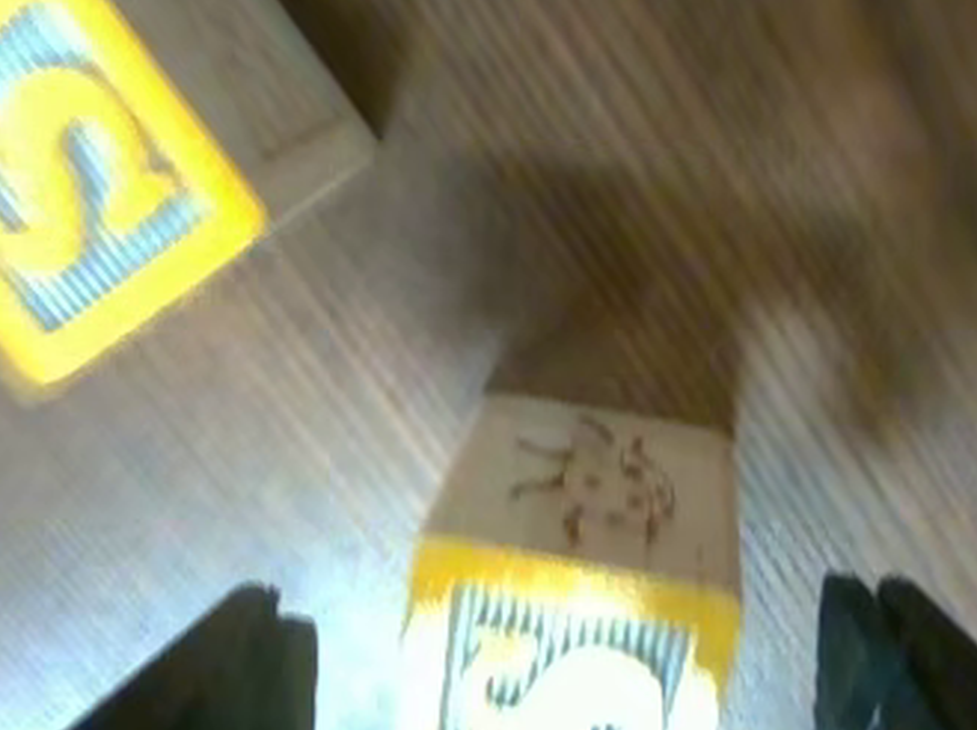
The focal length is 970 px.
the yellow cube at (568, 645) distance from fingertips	1 centimetre
